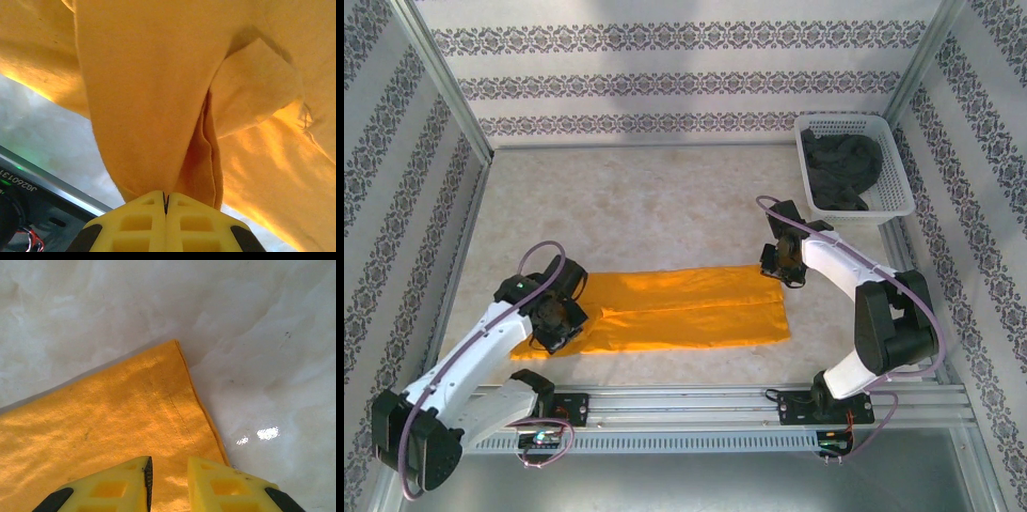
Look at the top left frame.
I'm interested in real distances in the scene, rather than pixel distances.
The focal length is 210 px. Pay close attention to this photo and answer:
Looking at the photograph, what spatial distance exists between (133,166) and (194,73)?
67mm

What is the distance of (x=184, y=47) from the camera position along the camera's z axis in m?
0.124

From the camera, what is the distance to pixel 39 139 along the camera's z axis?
0.162 m

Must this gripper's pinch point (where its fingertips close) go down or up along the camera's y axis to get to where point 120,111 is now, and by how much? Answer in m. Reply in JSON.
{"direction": "up", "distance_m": 0.044}

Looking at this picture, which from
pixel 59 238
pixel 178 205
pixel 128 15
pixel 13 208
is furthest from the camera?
pixel 59 238

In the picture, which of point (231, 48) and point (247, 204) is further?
point (247, 204)

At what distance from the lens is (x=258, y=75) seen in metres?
0.137

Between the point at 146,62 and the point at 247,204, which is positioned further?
the point at 247,204

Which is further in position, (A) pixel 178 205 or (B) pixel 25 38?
(B) pixel 25 38

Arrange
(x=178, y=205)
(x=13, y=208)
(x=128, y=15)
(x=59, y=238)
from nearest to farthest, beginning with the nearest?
(x=178, y=205) < (x=128, y=15) < (x=13, y=208) < (x=59, y=238)

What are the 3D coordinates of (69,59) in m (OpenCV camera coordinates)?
(-0.061, -0.044, 0.132)

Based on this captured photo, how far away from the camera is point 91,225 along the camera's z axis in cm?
6.4

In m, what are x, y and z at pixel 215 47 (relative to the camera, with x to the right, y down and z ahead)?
(0.032, -0.050, 0.129)

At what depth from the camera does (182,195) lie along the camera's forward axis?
0.280 ft

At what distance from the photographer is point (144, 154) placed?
0.391 feet

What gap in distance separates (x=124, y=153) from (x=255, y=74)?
3.88 inches

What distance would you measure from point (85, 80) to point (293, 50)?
143 millimetres

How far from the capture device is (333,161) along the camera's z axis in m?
0.194

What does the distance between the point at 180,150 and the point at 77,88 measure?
0.081 metres

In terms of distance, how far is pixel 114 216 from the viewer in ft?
0.226

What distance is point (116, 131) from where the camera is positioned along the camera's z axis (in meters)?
0.119

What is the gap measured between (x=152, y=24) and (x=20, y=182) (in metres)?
0.165

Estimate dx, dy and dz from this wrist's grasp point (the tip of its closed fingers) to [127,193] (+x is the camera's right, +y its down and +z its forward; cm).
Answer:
(-2.2, 0.3, 2.1)

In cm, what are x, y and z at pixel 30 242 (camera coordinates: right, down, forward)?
(-12.9, 11.1, 19.7)

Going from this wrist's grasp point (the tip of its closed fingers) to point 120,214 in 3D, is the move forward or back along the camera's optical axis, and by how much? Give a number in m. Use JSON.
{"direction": "back", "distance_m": 0.023}

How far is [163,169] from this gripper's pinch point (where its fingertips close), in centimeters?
2.7

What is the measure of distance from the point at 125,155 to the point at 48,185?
0.106m
